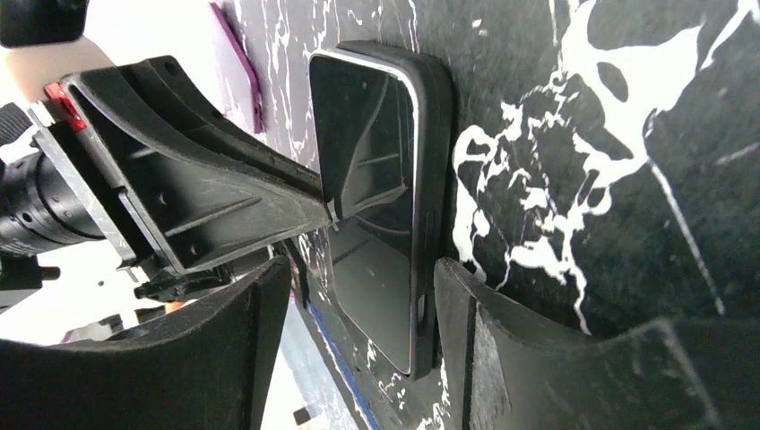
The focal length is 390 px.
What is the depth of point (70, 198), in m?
0.193
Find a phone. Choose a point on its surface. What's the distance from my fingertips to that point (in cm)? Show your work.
Where the fingertips would meet: pixel (360, 265), depth: about 14.9 cm
Phone: pixel (381, 85), depth: about 13.1 cm
Ahead = object depth - fingertip depth = 13.1 - 14.9 = -1.8 cm
Right of the fingertips: about 0.8 cm
Down from the fingertips: about -6.3 cm
Straight-line distance = sqrt(ahead^2 + right^2 + down^2) = sqrt((-1.8)^2 + 0.8^2 + (-6.3)^2) = 6.6 cm
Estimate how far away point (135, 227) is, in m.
0.192
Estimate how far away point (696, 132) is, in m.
0.067
